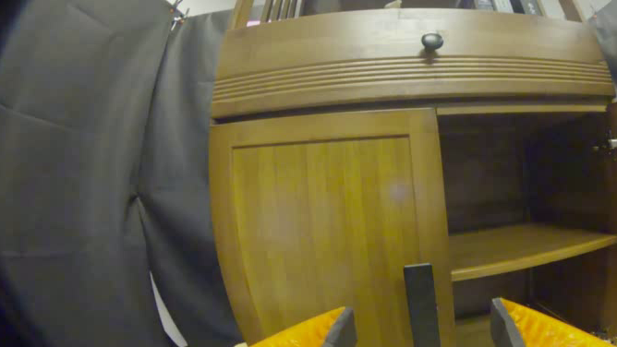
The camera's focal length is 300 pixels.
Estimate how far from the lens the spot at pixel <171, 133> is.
0.908 m.
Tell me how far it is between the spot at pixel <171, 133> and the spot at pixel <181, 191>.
0.211 m.
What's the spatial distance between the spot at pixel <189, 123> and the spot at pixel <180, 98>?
0.113 m.
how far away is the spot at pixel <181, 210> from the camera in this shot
0.878 m.
